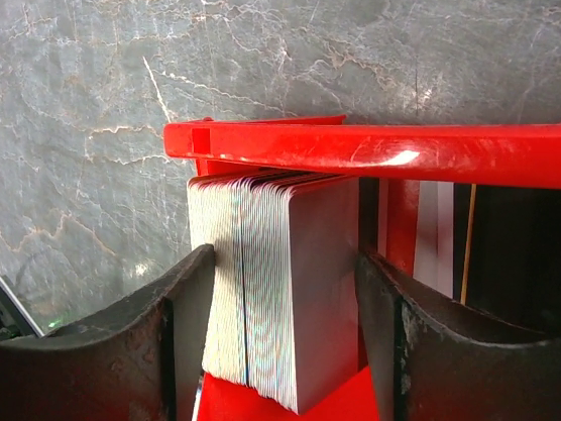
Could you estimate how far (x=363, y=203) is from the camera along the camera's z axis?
15.5cm

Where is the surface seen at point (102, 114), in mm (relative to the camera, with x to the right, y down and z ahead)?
(-123, -67, 275)

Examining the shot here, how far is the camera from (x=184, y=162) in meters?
0.235

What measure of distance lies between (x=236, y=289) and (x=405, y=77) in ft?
0.338

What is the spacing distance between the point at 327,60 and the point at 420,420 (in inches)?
5.46

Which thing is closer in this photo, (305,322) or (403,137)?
(403,137)

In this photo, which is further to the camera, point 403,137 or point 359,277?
point 359,277

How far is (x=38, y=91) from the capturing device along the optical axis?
0.321m

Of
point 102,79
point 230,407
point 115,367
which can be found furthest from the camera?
point 102,79

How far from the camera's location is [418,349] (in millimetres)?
76

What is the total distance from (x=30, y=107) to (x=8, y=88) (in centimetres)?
4.2

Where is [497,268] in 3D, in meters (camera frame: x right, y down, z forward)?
(0.079, 0.021, 0.141)

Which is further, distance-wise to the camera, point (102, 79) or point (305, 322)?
point (102, 79)

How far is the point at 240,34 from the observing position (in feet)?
0.626

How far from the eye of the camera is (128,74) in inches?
9.75

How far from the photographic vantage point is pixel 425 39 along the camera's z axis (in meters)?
0.142

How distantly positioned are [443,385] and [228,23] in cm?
18.4

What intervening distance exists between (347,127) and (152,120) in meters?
0.188

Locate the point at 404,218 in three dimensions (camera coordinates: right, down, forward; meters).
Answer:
(0.050, 0.003, 0.160)

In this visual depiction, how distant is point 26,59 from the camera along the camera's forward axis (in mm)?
321

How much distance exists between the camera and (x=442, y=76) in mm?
142

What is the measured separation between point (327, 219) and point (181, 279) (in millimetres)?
55

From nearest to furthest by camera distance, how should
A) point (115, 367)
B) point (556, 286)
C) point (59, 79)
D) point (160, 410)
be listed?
point (115, 367)
point (160, 410)
point (556, 286)
point (59, 79)
